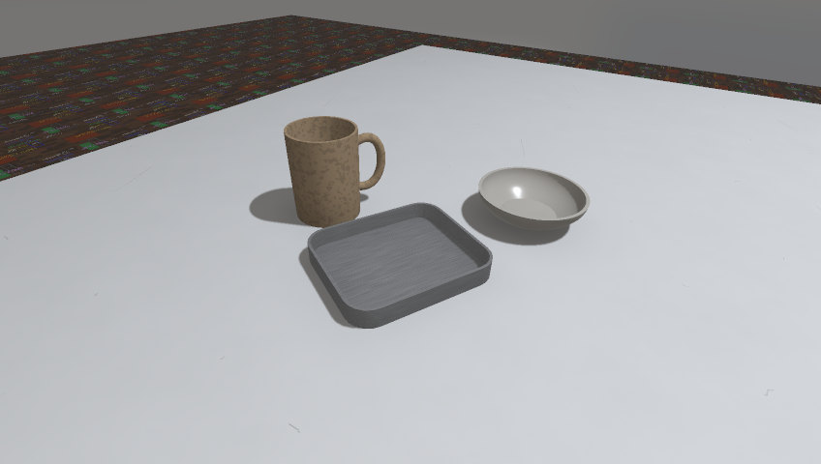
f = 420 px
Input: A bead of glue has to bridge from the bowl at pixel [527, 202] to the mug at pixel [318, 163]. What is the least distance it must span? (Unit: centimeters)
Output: About 11 cm
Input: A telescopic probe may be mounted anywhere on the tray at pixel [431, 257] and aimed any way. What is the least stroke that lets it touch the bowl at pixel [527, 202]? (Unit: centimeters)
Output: About 4 cm
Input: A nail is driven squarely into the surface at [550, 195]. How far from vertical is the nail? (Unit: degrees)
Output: About 37°
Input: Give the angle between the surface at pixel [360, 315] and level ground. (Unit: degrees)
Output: About 90°
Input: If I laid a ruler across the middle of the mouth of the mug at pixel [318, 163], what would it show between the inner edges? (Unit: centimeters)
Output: About 7 cm
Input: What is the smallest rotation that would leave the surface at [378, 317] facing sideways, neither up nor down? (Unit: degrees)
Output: About 0°
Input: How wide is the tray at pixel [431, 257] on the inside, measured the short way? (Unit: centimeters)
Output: About 12 cm
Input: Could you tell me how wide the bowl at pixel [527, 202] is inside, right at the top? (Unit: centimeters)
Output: About 11 cm
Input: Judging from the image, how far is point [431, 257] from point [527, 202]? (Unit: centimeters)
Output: About 16 cm
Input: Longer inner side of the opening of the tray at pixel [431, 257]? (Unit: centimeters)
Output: About 14 cm
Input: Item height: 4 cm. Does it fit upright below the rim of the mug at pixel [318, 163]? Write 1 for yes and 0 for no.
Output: 1
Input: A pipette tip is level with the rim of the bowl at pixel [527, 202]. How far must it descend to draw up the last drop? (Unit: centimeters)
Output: About 3 cm
